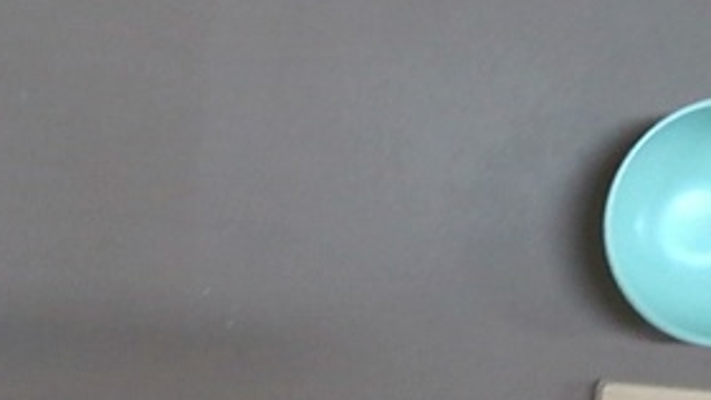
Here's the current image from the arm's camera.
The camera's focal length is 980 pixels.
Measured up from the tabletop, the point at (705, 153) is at 16 mm.
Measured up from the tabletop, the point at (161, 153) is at 0 mm.
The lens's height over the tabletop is 595 mm.
